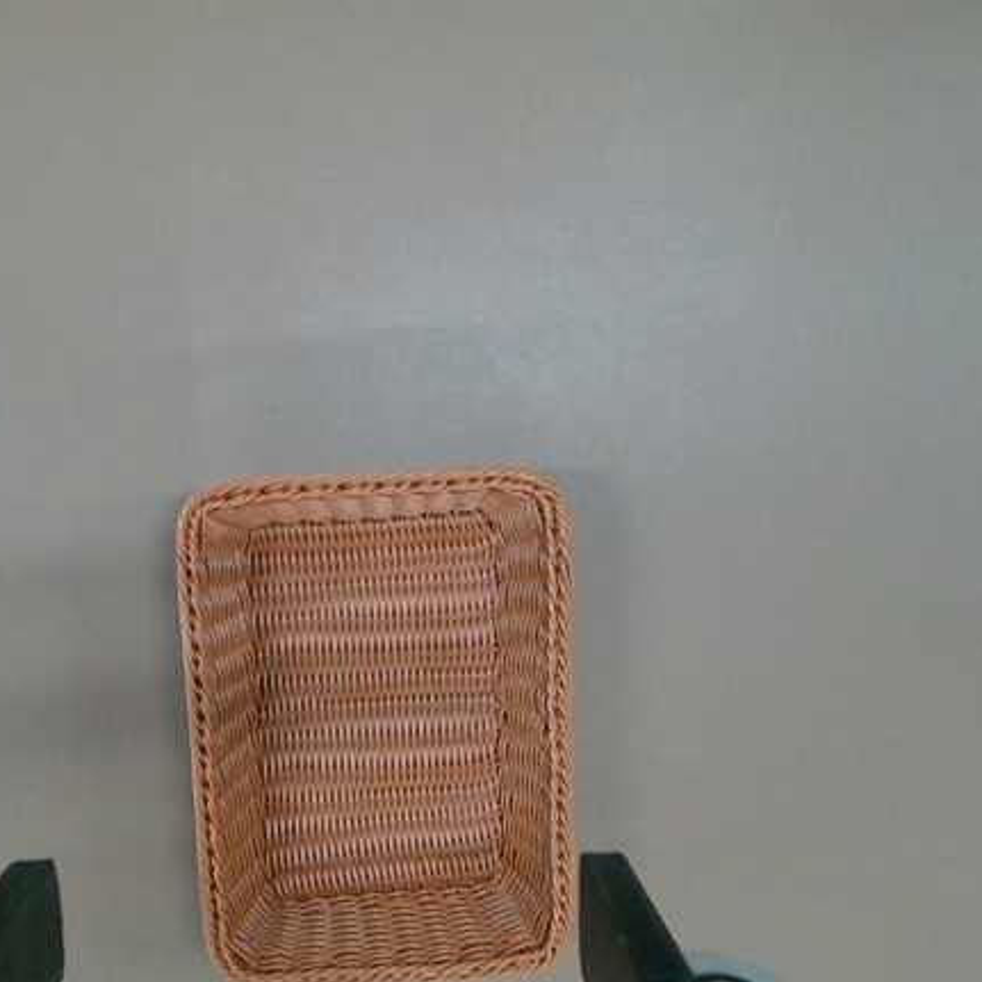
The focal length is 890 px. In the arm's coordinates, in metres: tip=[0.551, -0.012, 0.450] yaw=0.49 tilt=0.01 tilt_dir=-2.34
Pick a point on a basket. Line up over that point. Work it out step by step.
Basket: at (377, 620)
Going straight down, the gripper lands at: (362, 561)
Offset right in the image ≈ 0.009 m
Offset up in the image ≈ -0.042 m
Image right, in the arm's axes = (cos(yaw), sin(yaw)) = (cos(0.49), sin(0.49)) = (0.882, 0.471)
Image up, in the arm's axes = (-sin(yaw), cos(yaw)) = (-0.471, 0.882)
Move = offset right × image right + offset up × image up = 0.009 × (0.882, 0.471) + (-0.042) × (-0.471, 0.882) = (0.028, -0.033) m
New position = tip + move = (0.551, -0.012) + (0.028, -0.033) = (0.579, -0.045) m
Length of the move = √(0.028² + (-0.033)²) = 0.043 m
Already lined up (within 0.02 m)? 0.043 ≥ 0.02, so no
